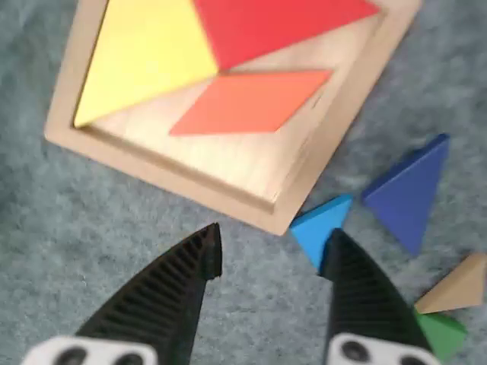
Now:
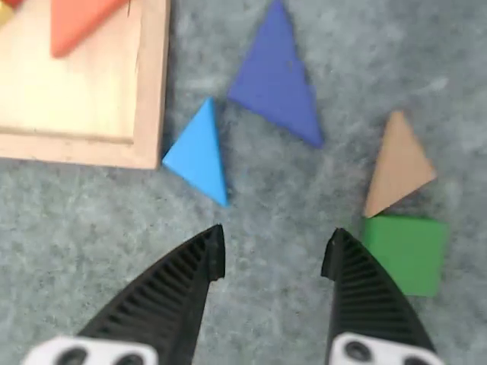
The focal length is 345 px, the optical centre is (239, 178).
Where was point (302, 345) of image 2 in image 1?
out of view
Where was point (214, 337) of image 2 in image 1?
[267, 346]
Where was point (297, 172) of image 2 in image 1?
[384, 263]
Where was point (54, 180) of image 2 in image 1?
[193, 209]
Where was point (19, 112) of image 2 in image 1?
[186, 151]
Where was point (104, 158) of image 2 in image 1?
[246, 215]
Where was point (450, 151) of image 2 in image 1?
out of view
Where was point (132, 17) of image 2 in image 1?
[318, 110]
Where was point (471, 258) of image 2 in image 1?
[469, 350]
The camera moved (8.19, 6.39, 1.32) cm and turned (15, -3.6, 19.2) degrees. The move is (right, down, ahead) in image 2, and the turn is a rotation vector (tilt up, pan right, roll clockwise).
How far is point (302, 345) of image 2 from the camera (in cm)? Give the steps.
Same point in image 1: out of view, so can't triangulate
Estimated depth ≈ 16.5 cm
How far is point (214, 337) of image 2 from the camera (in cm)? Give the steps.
Same point in image 1: (267, 346)
Lens distortion: small
Corrected for the turn = (267, 346) rotated by (-15, 3.6, -19.2) degrees = (377, 451)
Parallax in x = 377 - 214 = 163 px
Pixels from centre = 377 - 239 = 138 px
Depth = (focal length · move right - pixels from centre · move ahead) / parallax = (345 · 8.19 - 138 · 1.32) / 163 = (2825.55 - 182.16) / 163 = 2643.39 / 163 = 16.2 cm
